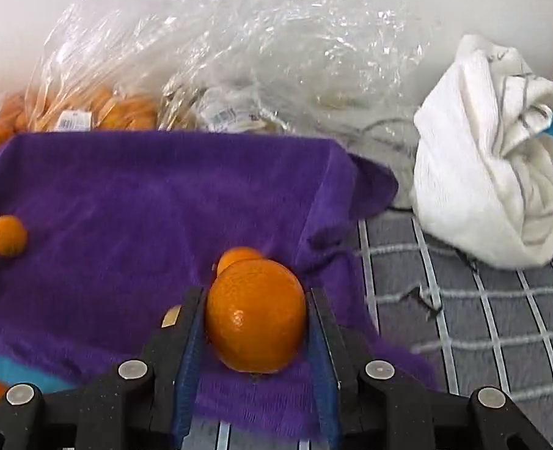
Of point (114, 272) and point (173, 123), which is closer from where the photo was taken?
point (114, 272)

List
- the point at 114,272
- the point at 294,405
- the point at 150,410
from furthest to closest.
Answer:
the point at 114,272, the point at 294,405, the point at 150,410

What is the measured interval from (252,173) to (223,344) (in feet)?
0.72

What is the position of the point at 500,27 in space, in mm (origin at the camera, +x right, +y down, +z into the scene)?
(290, -243, 367)

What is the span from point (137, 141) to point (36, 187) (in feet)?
0.39

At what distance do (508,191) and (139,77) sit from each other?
371mm

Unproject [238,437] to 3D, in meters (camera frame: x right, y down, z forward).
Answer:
(-0.019, 0.114, 0.178)

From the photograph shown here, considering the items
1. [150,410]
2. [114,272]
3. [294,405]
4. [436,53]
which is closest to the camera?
[150,410]

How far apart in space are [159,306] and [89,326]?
0.165ft

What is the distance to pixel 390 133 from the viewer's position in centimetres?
35.5

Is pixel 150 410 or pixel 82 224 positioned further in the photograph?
pixel 82 224

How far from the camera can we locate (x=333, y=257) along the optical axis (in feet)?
0.72

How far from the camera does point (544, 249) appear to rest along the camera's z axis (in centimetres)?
23.0

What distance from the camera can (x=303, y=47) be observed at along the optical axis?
335mm

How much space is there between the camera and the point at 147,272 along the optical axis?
0.821ft

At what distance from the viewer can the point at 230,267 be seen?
0.385ft

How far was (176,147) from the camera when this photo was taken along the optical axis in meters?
0.32

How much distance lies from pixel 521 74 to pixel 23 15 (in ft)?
1.96

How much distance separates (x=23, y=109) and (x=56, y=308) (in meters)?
0.31

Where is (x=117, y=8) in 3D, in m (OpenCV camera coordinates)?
(-0.166, -0.227, 0.323)

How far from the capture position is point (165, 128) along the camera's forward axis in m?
0.34

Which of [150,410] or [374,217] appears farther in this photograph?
[374,217]

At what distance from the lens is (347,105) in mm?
369
